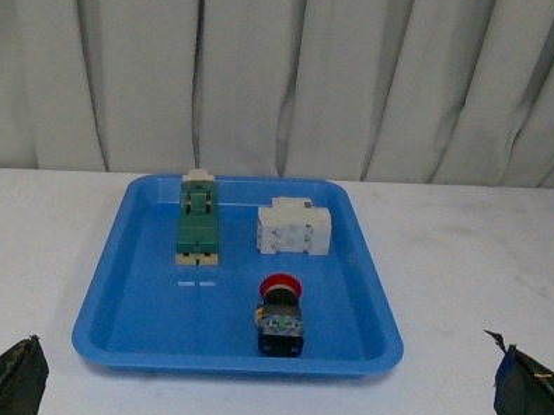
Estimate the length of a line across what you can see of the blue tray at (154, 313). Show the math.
Physical size ≈ 25.7 cm
Edges: (97, 270), (378, 281)
Size in the image = √((378 − 97)² + (281 − 270)²) = 281 px
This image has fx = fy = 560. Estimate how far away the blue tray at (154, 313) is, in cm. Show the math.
Distance from the camera = focal length × physical size / size in the image = 560 × 25.7 / 281 = 51.2 cm
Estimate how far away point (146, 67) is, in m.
0.654
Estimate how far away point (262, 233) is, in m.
0.587
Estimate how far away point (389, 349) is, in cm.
43.2
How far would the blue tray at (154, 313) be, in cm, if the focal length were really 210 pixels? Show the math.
Distance from the camera = focal length × physical size / size in the image = 210 × 25.7 / 281 = 19.2 cm
